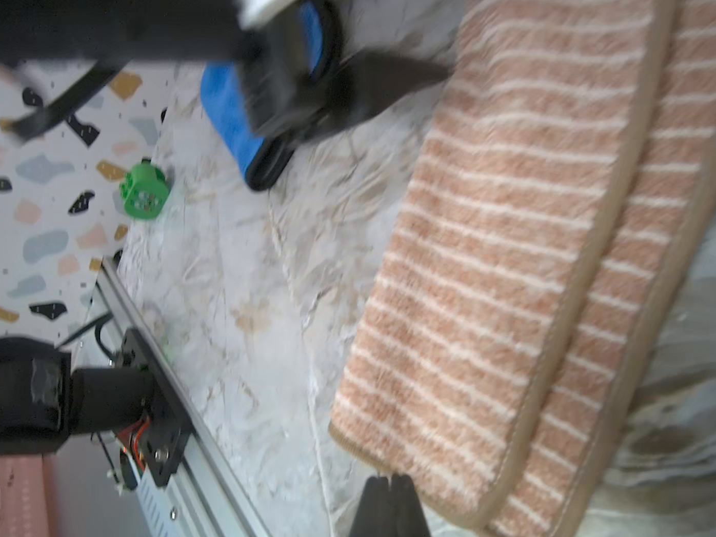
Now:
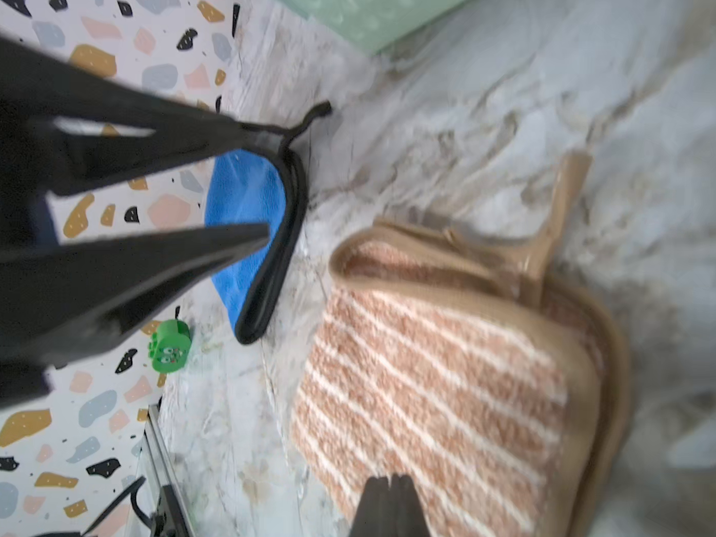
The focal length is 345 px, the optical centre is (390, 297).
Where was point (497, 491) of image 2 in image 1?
[502, 303]
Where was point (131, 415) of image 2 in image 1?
[82, 262]
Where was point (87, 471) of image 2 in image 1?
[31, 309]
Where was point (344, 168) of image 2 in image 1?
[392, 29]
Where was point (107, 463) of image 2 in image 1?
[53, 306]
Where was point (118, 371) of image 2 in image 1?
[72, 211]
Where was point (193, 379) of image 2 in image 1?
[171, 230]
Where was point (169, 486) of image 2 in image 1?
[135, 330]
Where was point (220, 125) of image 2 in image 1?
moved
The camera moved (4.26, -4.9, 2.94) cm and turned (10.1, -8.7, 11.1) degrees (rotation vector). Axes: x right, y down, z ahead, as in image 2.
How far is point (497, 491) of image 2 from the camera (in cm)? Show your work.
In image 1: (502, 303)
Lens distortion: small, but non-square pixels can throw off triangulation
Depth: about 12.9 cm
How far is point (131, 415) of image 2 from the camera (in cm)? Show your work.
In image 1: (82, 262)
Lens distortion: small, but non-square pixels can throw off triangulation
Depth: about 58.5 cm
